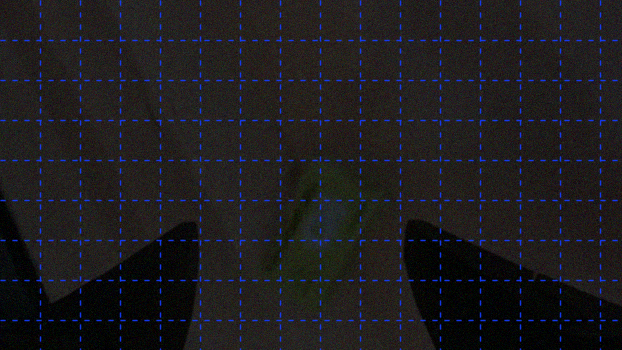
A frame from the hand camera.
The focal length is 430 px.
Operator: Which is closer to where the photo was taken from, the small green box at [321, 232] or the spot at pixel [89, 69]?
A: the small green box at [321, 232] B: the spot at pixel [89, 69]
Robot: A
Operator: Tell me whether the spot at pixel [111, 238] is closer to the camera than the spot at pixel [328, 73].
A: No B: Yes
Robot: A
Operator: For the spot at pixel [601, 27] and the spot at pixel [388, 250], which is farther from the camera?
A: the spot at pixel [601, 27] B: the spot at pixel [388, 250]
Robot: B
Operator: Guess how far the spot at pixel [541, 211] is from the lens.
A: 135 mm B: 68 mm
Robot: A
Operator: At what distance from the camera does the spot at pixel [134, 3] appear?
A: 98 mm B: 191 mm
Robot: B
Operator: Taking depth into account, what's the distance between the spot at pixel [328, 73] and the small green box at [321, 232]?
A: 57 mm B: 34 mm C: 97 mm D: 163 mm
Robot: A
